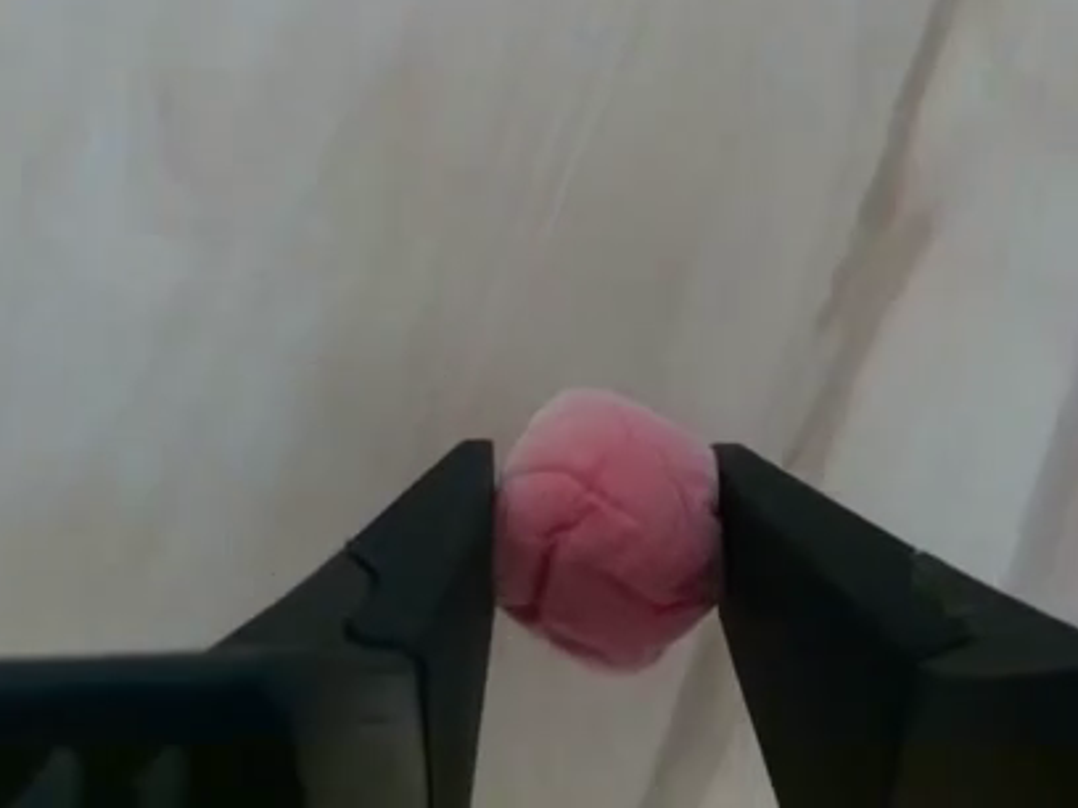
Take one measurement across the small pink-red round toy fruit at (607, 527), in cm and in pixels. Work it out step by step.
Actual size ≈ 3.2 cm
Opposite edges: (607, 392), (607, 669)
Apparent size = 669 − 392 = 277 px
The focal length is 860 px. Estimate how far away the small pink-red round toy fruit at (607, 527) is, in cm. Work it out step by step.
Distance from the camera = focal length × actual size / apparent size = 860 × 3.2 / 277 = 9.9 cm
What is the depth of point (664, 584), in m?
0.09
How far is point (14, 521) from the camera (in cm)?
11.5
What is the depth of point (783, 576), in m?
0.08
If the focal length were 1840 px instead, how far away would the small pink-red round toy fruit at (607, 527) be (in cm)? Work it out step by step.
Distance from the camera = focal length × actual size / apparent size = 1840 × 3.2 / 277 = 21.3 cm
